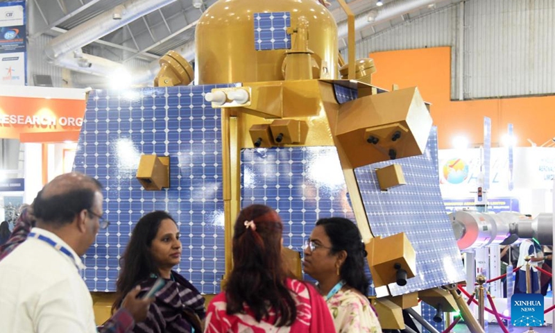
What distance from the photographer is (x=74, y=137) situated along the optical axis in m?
12.7

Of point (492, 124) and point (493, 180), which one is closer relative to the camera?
point (493, 180)

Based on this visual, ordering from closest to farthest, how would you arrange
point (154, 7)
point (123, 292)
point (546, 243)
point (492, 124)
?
point (123, 292) → point (546, 243) → point (154, 7) → point (492, 124)

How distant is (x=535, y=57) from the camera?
1013 inches

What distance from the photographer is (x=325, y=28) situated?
219 inches

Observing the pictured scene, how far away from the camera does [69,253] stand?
95.6 inches

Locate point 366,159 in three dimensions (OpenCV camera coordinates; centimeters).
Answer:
(58, -4, 476)

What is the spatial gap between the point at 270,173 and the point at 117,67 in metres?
15.3

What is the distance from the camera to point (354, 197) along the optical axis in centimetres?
475

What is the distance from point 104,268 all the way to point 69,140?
8.15 meters

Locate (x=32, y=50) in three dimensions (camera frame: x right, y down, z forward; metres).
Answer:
(-6.27, -2.97, 18.77)

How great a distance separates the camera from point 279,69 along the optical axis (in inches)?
207

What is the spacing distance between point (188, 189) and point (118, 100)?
811mm

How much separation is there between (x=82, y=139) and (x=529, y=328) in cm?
773

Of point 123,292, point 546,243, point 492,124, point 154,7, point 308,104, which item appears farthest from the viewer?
point 492,124

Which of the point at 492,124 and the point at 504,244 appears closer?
the point at 504,244

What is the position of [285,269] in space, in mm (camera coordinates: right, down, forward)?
(32, 419, 2988)

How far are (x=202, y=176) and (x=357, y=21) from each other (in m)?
18.3

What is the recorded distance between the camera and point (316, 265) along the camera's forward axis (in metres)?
3.56

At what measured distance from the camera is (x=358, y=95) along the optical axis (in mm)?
5137

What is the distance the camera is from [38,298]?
2240 mm

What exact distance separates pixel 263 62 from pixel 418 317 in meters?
2.31

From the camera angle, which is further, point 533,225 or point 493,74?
point 493,74
